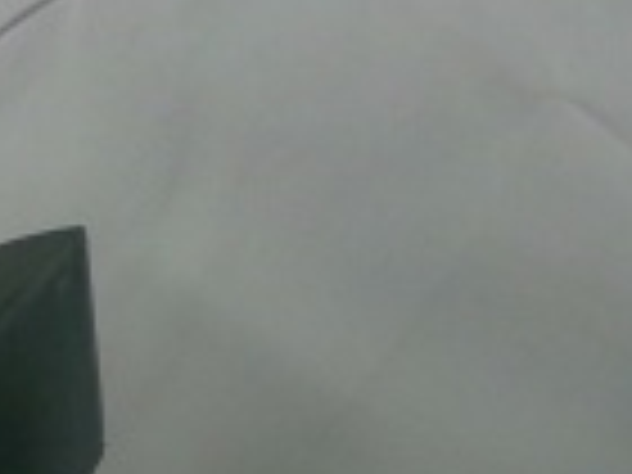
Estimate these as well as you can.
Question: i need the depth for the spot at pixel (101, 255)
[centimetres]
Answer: 13.7 cm

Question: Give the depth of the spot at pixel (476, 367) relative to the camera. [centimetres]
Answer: 12.3 cm

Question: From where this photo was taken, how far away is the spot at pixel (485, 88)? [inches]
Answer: 5.6 in

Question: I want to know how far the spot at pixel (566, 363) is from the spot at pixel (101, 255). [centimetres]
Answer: 6.4 cm

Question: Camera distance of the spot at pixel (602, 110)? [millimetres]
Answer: 139 mm

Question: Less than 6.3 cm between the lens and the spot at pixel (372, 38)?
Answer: no

